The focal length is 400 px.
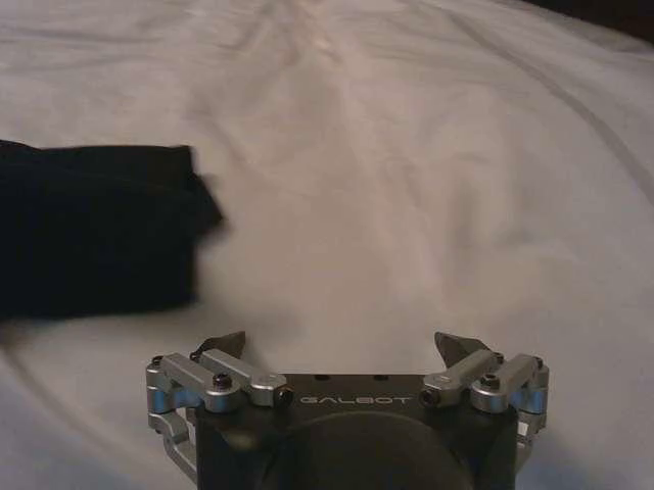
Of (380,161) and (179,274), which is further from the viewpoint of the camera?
(380,161)

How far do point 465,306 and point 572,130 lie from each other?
20.6 cm

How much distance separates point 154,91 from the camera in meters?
0.42

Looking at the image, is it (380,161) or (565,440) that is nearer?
(565,440)

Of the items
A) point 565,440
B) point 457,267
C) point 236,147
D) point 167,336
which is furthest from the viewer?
point 236,147

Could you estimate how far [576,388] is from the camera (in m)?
0.19

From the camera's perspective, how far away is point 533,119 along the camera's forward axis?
1.091 ft

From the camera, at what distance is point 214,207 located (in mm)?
293

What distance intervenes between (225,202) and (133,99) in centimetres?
19.5

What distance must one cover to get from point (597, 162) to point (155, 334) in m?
0.33

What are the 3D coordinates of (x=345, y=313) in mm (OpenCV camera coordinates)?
(13, 38, 229)

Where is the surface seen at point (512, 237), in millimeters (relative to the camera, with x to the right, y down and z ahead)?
(120, -7, 252)

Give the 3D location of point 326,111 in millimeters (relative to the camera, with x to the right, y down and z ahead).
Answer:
(5, -153, 446)

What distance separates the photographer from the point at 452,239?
0.848 ft

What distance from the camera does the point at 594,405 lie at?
7.39 inches

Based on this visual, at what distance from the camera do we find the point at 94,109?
37.6 cm

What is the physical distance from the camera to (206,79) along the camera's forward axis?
460mm

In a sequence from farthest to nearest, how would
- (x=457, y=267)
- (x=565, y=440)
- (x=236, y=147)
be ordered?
(x=236, y=147) > (x=457, y=267) > (x=565, y=440)

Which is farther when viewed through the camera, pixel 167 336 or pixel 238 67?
pixel 238 67

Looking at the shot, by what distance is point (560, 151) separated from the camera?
0.30 metres

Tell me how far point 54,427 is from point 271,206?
18.6 centimetres

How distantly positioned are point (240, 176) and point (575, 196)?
25.0 centimetres

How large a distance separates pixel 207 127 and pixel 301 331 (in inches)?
9.72
